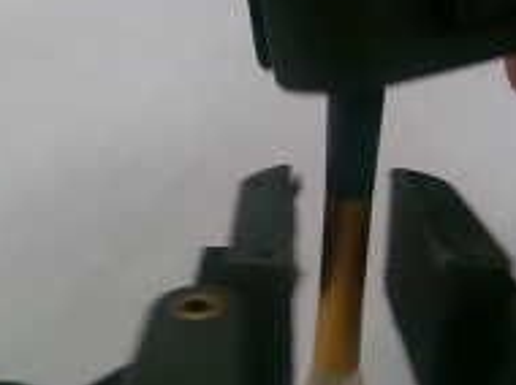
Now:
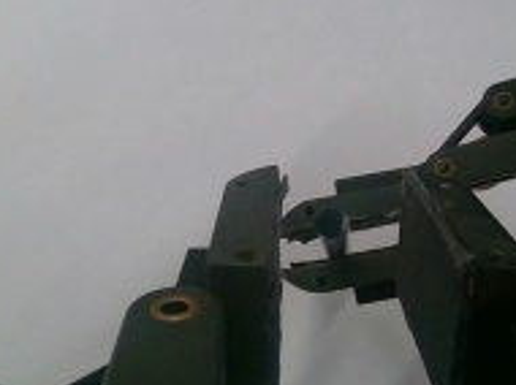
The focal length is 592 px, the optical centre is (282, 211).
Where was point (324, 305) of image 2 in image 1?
hidden
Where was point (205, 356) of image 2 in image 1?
on the gripper
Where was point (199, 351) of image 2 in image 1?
on the gripper
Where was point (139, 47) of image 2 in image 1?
[39, 40]
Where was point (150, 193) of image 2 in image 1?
[37, 203]
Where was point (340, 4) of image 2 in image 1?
hidden
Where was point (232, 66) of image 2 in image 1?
[151, 64]
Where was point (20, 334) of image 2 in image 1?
out of view
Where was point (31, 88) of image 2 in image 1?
out of view
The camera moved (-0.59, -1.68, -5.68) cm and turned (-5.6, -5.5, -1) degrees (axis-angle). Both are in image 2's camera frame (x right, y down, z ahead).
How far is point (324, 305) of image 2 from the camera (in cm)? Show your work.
Same point in image 1: hidden, so can't triangulate
Depth by eye ~ 24.9 cm
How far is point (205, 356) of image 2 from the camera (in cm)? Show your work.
Same point in image 1: it moves with the camera, so can't triangulate
Depth by eye ~ 6.5 cm
